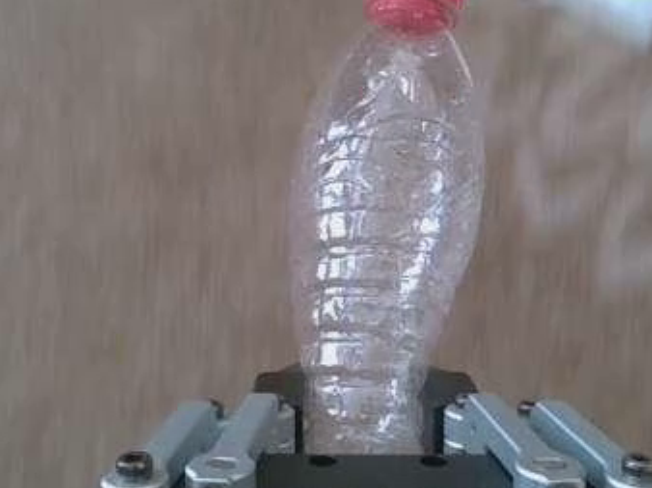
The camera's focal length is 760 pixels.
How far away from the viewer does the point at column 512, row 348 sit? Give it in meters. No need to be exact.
Roughly 0.29 meters.

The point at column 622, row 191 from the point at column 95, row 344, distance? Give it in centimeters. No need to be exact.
Roughly 23 centimeters.

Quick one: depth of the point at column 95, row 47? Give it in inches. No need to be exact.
Roughly 14 inches.

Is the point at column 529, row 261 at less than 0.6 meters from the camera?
Yes.

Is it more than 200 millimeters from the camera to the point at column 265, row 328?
Yes.

